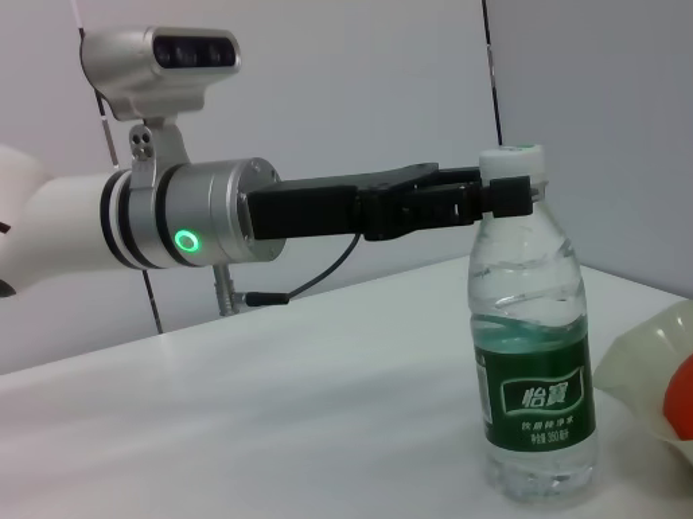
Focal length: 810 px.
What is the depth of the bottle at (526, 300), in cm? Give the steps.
Real size ≈ 17.7 cm
Edge pixels: (513, 148), (545, 500)
Apparent size = sqrt((545 - 513)^2 + (500 - 148)^2) = 353 px
Depth = focal length * real size / apparent size = 810 * 17.7 / 353 = 40.6 cm
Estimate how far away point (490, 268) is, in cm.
39.1
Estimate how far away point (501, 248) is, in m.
0.389
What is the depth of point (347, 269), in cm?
90.3
